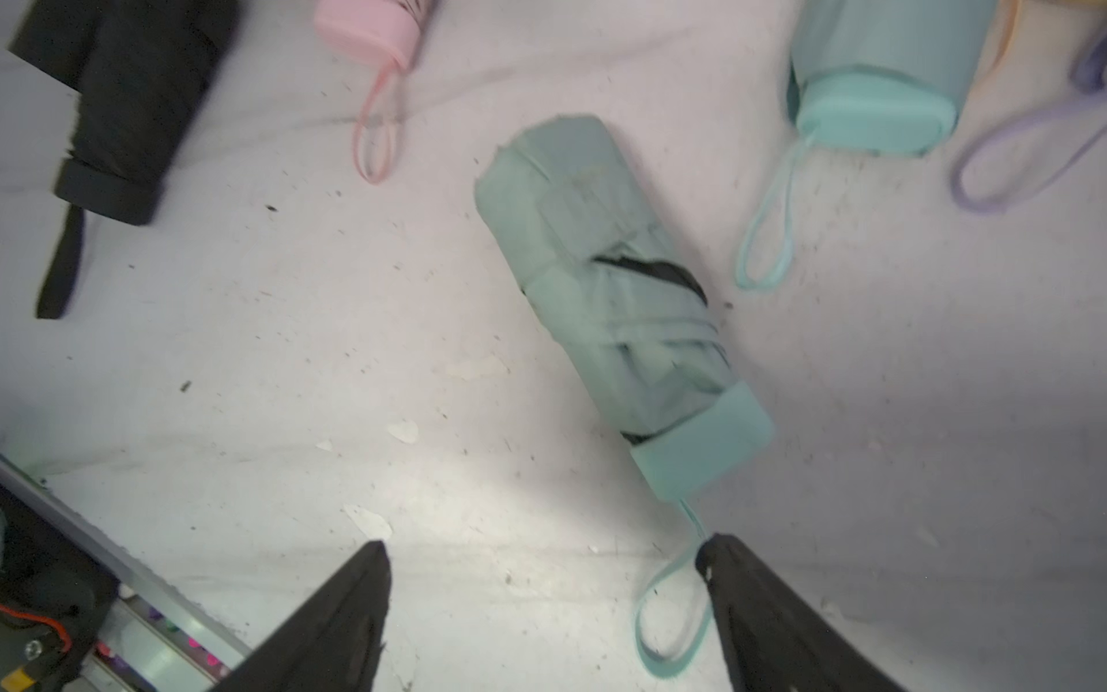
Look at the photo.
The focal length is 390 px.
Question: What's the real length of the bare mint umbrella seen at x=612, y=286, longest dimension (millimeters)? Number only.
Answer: 163

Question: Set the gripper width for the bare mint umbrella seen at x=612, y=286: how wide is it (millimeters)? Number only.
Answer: 62

